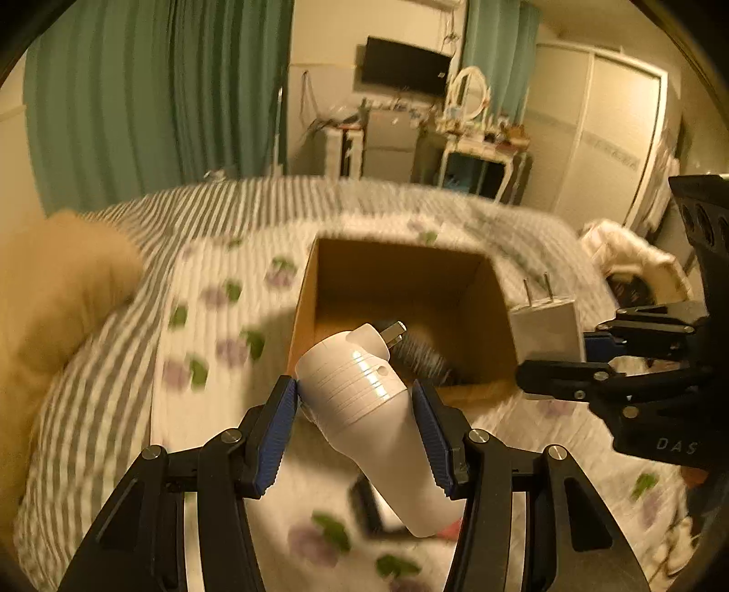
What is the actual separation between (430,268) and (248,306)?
9.94 inches

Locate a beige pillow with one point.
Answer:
(55,296)

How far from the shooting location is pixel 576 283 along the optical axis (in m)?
0.344

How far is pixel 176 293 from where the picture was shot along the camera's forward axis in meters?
0.337

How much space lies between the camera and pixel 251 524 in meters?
0.165

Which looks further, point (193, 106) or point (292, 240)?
point (193, 106)

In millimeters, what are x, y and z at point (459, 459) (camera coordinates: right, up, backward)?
(35, -49, -79)

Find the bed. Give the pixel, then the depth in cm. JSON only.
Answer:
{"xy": [205, 255], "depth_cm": 42.1}

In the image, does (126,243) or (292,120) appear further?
(292,120)

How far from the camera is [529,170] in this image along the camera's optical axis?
6.645 ft

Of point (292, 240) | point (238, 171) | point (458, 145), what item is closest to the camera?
point (292, 240)

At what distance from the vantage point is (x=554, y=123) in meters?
1.620

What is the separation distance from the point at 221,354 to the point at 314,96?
221.4 cm

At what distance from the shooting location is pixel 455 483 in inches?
2.82

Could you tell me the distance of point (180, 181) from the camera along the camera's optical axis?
1.833 m

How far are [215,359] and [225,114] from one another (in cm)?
225.5

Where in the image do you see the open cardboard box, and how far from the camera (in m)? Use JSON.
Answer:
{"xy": [305, 292], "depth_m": 0.281}

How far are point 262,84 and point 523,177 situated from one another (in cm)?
242.8

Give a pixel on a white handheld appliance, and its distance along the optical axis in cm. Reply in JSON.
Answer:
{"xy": [365, 410], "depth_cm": 10.7}

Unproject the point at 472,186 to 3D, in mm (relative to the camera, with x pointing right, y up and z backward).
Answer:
(1175, 1228, -2392)

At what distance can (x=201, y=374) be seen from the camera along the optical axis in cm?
27.1
